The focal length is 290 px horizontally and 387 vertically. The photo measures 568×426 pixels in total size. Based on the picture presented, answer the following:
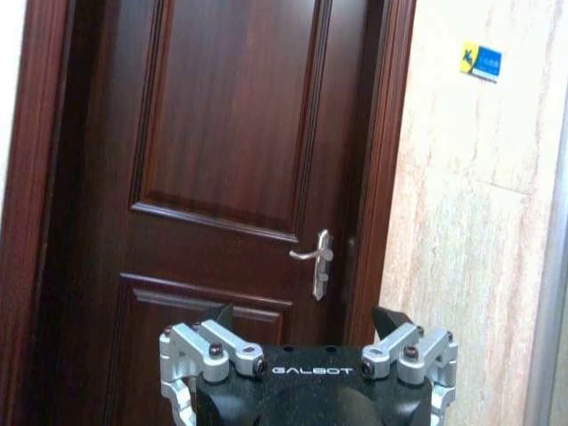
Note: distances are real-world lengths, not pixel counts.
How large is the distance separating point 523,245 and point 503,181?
0.481 feet

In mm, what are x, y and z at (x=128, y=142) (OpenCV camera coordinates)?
(-371, -126, 701)

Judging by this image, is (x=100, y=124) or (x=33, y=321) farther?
(x=100, y=124)

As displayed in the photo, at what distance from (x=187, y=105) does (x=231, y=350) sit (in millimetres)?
681

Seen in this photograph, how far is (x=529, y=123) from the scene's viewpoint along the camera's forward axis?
30.65 inches

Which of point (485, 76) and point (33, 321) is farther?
point (485, 76)

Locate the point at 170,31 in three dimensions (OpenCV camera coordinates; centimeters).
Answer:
(-27.6, -33.1, 71.4)

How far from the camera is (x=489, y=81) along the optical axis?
75.7 centimetres

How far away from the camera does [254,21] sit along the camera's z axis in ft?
2.45

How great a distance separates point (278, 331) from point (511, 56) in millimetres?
829

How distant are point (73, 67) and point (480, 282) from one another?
3.395 ft

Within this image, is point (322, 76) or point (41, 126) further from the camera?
point (322, 76)

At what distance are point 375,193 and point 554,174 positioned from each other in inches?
21.39

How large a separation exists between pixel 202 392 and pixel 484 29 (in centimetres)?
94.4

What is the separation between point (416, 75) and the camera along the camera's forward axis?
724 millimetres

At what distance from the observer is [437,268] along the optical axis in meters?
0.73

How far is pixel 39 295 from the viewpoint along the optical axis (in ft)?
1.94

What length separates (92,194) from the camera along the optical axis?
26.95 inches

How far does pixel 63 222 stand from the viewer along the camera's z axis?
63.1cm

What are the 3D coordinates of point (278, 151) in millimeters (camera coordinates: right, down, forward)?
(-13, -120, 766)

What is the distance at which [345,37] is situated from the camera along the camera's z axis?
30.80 inches
